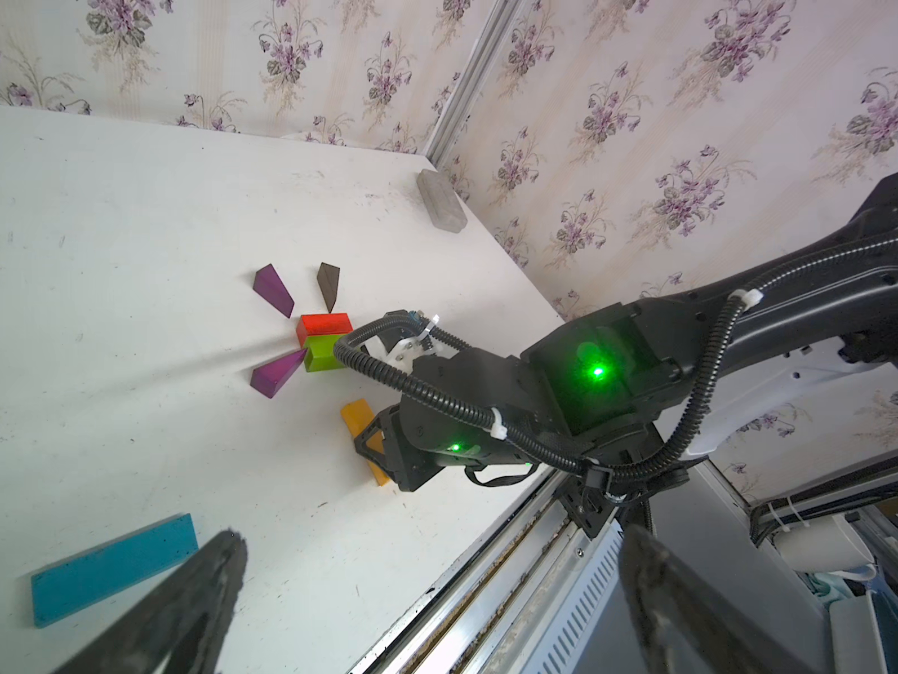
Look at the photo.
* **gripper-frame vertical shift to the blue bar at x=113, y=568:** Down by 171 mm
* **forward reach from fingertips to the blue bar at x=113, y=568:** 106 mm
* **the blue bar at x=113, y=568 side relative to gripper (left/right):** Left
